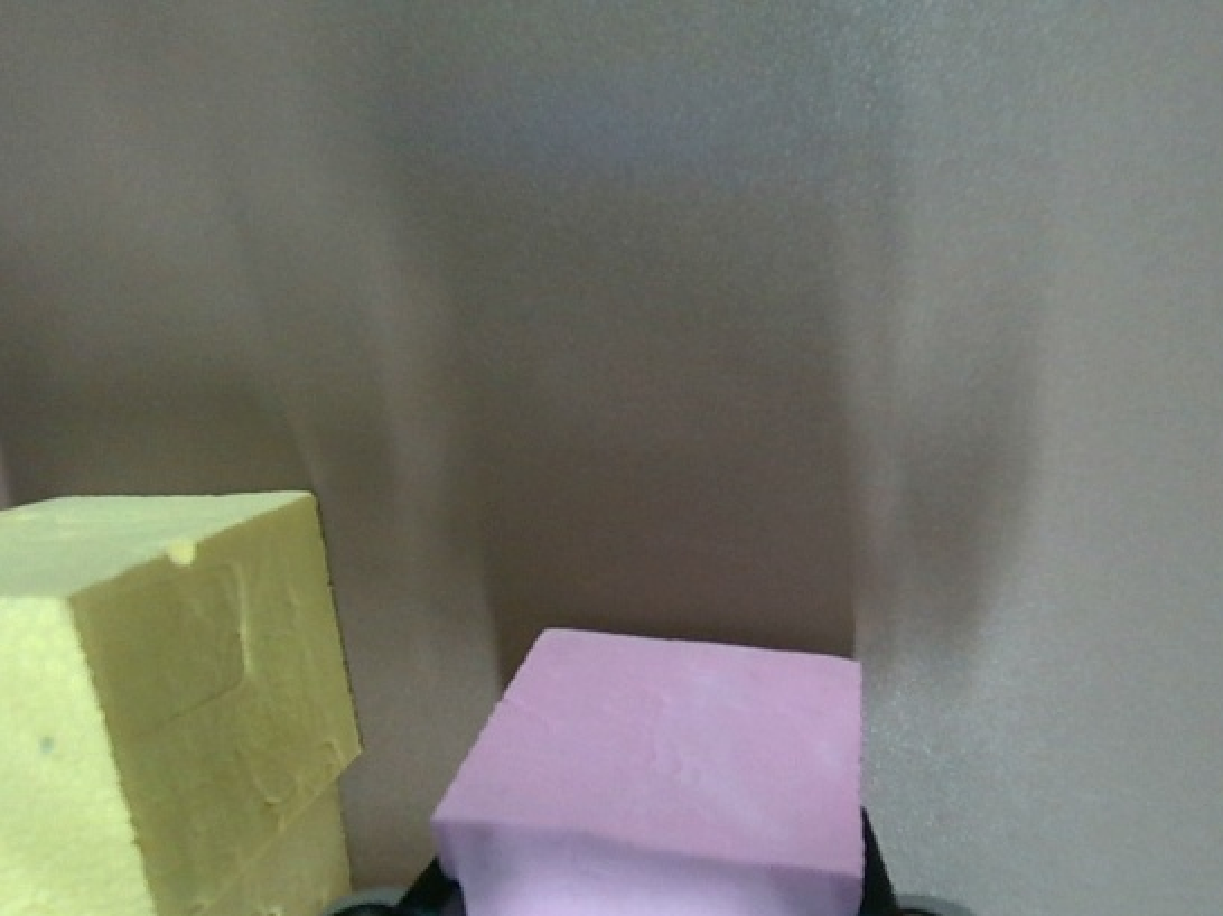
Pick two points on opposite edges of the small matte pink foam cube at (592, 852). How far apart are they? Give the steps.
Physical size ~ 5.8 cm
Opposite edges: (440, 852), (861, 852)
Size in pixels = 861 - 440 = 421 px
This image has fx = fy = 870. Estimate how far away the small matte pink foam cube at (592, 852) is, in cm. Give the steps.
Depth = focal length * physical size / size in pixels = 870 * 5.8 / 421 = 12.0 cm
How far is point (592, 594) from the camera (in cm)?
17.5
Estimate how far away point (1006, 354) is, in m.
0.155
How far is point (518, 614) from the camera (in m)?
0.178
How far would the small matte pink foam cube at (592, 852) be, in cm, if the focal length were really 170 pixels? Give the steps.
Depth = focal length * physical size / size in pixels = 170 * 5.8 / 421 = 2.3 cm
